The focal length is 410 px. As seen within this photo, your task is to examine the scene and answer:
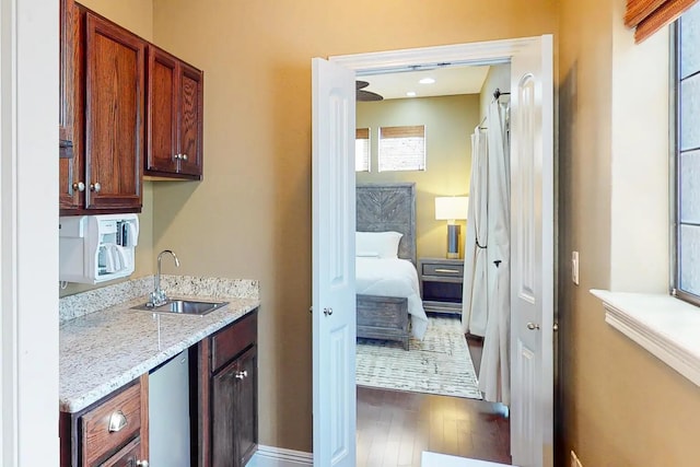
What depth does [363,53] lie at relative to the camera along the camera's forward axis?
2.16 m

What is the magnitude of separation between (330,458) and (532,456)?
3.13 ft

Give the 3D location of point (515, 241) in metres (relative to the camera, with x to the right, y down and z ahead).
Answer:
(0.84, 0.04, 2.09)

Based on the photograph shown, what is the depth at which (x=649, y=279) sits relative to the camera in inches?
53.0

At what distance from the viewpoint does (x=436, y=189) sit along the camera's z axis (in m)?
5.89

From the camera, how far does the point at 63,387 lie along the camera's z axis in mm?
1185

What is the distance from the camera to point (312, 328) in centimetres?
214

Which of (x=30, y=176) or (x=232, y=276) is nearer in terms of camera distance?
(x=30, y=176)

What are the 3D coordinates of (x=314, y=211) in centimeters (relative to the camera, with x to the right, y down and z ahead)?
(-16, -10, 190)

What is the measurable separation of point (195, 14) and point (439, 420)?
9.79 ft

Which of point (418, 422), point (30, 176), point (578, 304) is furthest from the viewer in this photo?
point (418, 422)

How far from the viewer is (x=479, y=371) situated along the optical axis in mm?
3346

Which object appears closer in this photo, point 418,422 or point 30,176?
point 30,176

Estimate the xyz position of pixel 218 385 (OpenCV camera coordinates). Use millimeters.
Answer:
(-611, 705, 1903)

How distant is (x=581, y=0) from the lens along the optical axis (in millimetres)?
1657

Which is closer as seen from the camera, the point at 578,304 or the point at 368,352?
the point at 578,304

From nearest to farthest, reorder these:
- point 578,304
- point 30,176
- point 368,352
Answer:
1. point 30,176
2. point 578,304
3. point 368,352

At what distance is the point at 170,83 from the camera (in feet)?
6.93

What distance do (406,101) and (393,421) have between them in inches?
180

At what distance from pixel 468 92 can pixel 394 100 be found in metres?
1.05

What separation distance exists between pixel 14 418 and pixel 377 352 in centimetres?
369

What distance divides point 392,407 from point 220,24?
273 cm

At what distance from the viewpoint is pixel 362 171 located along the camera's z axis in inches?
243
